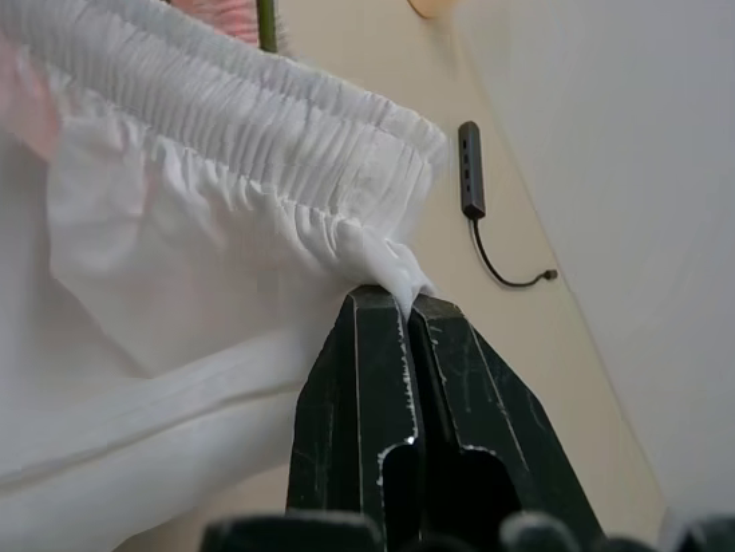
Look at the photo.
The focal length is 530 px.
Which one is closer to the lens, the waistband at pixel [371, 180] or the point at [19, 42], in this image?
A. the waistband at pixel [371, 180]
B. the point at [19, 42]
A
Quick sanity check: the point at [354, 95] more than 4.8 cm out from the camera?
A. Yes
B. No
A
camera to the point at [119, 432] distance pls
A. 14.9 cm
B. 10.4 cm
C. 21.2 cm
B
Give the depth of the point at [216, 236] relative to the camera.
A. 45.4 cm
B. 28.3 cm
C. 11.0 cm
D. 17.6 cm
C
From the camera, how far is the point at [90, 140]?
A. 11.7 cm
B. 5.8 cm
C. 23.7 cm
A
